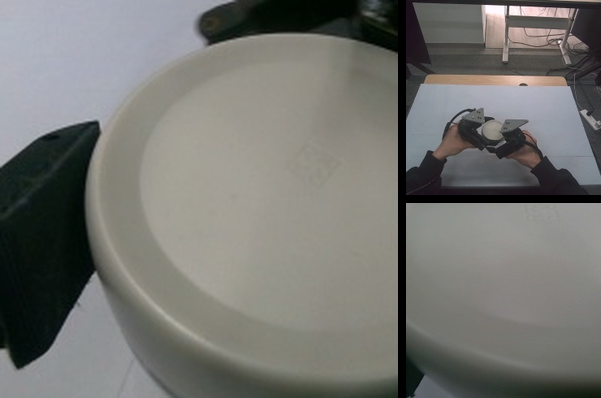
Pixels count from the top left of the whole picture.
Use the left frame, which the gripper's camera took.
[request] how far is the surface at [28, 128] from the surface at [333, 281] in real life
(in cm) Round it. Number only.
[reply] 28
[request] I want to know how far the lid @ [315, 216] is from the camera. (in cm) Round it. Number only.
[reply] 7
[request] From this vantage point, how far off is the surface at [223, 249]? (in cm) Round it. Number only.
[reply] 7
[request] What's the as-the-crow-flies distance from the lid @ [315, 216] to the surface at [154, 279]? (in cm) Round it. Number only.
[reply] 3
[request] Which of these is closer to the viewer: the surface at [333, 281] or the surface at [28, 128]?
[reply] surface at [333, 281]
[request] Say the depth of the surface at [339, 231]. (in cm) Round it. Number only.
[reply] 7
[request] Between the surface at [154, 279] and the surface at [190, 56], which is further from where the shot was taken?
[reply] surface at [190, 56]
